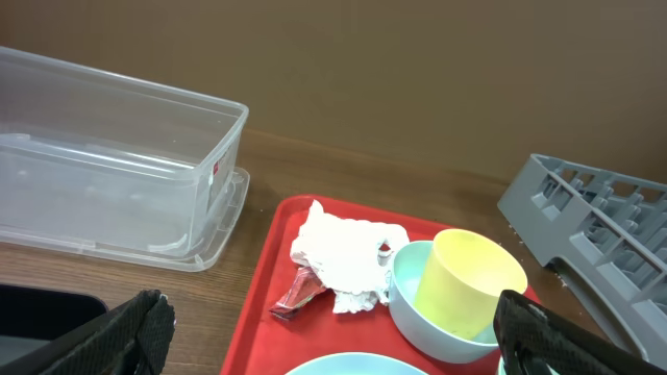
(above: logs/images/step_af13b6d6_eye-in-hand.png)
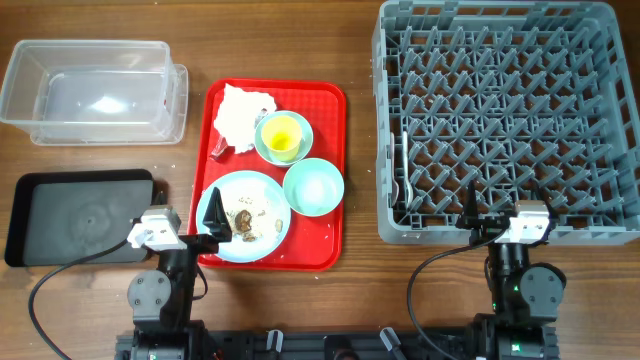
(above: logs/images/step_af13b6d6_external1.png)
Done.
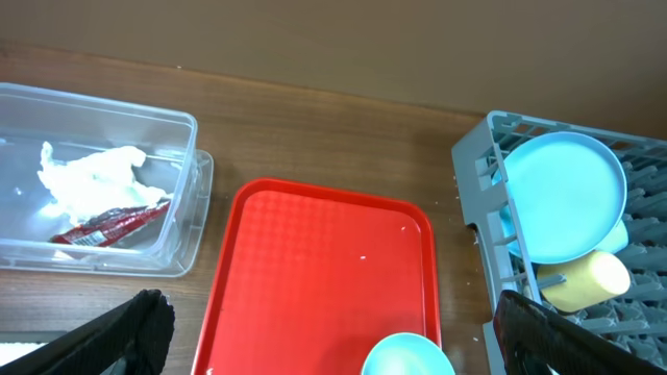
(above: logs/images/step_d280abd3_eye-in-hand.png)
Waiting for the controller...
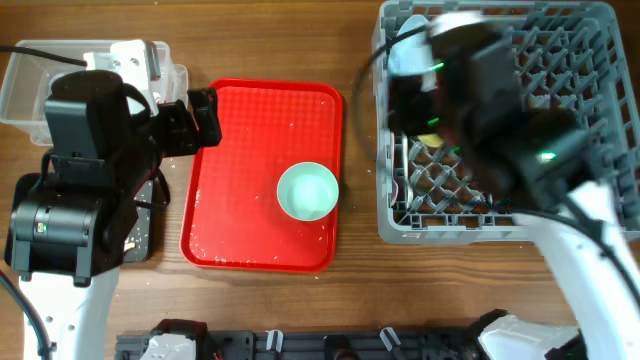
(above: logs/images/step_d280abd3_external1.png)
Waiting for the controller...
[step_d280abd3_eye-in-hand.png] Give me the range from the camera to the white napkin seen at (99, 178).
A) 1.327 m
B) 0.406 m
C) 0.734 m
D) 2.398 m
B

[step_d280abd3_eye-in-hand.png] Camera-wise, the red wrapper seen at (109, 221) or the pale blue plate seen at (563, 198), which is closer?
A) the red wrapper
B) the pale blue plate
A

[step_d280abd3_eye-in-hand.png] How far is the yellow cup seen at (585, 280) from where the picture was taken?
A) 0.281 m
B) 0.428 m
B

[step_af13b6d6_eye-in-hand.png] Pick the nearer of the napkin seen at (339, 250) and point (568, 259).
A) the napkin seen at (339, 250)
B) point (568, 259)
A

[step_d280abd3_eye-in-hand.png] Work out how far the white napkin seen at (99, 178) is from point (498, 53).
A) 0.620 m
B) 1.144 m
A

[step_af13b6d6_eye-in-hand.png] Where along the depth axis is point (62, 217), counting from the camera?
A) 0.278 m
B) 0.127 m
A

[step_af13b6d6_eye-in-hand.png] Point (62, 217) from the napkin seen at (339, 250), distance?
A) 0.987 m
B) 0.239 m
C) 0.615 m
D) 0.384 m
B

